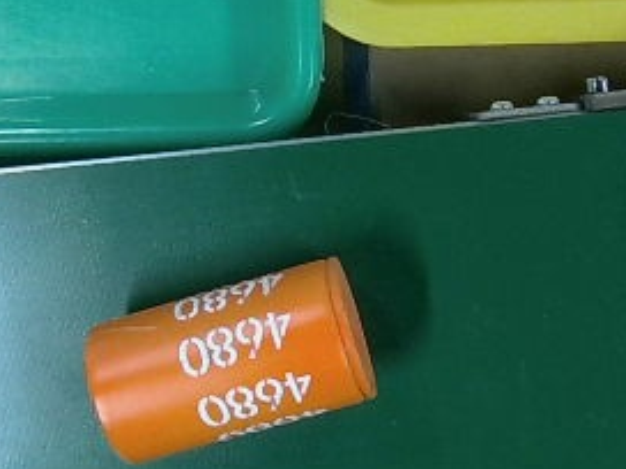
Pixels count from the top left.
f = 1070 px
Q: Tell me the distance from the viewpoint to the spot at <367, 309>. Answer in a sentence.
A: The estimated depth of the spot at <367, 309> from the camera is 13.7 inches.
Q: Work out how far the spot at <17, 150> is from the camera's viewpoint. Answer in a sentence.
A: From the look of it, the spot at <17, 150> is 15.3 inches from the camera.
Q: How far is the spot at <528, 113> from me, looking through this camera? Answer in a sentence.
A: The distance between the camera and the spot at <528, 113> comes out to 13.5 inches.
Q: Along the viewing direction, how far away is the spot at <275, 150>? Answer in a sentence.
A: The range from the camera to the spot at <275, 150> is 13.6 inches.
Q: how far away is the spot at <528, 113> from the spot at <275, 150>
Answer in a sentence.
A: The estimated distance from the spot at <528, 113> to the spot at <275, 150> is 3.2 inches.
